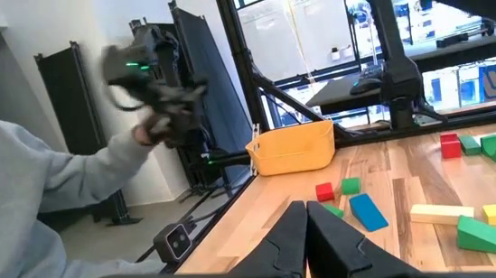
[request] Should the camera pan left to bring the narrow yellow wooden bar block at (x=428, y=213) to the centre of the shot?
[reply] No
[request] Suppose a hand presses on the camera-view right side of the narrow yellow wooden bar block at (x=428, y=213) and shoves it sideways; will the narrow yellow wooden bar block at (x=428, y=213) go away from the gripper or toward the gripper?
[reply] Toward the gripper
